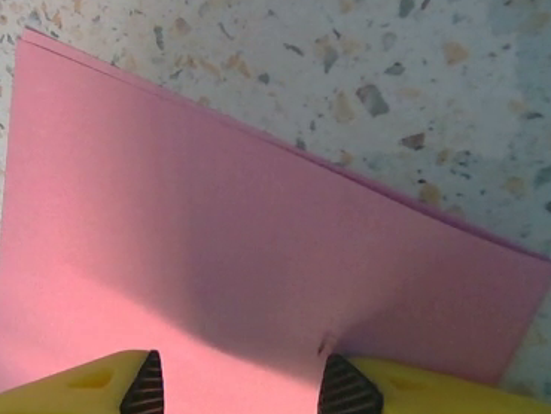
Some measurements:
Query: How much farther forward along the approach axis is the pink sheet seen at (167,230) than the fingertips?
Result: 1.7 centimeters
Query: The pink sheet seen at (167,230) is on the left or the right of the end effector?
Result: left
